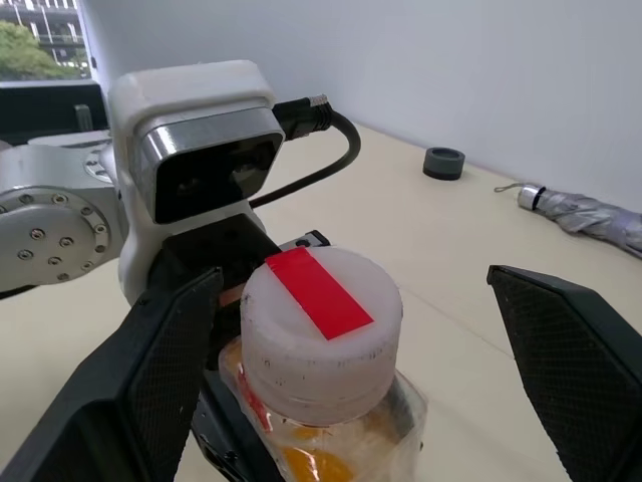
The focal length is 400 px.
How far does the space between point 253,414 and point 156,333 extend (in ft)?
0.17

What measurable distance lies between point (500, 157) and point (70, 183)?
63.9cm

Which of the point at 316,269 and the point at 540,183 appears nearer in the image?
the point at 316,269

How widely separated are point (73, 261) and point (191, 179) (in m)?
0.12

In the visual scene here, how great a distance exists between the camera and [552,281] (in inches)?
3.26

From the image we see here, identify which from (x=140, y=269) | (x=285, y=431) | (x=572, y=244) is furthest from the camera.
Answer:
(x=572, y=244)

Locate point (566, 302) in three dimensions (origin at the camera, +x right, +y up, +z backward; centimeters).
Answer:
(4.7, -1.2, -7.4)

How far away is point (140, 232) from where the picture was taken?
0.15 metres

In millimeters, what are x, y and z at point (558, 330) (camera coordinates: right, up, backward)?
(47, -17, -75)

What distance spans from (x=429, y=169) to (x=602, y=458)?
0.61m

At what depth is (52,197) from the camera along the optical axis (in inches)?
6.88

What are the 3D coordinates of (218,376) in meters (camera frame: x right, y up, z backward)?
(-0.030, -0.042, -0.123)

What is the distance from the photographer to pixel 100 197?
0.608 ft

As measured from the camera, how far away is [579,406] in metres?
0.07

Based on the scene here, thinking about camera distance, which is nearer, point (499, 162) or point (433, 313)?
point (433, 313)

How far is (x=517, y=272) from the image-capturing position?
9.2cm

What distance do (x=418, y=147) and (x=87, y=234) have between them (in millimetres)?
666

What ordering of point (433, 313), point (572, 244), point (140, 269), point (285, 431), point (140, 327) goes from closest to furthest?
point (140, 327)
point (285, 431)
point (140, 269)
point (433, 313)
point (572, 244)

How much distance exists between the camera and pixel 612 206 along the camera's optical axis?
1.590ft

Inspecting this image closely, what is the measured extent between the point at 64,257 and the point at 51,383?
136 mm

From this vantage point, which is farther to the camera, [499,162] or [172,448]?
[499,162]

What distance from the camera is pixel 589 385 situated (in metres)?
0.07

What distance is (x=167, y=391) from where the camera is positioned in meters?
0.07
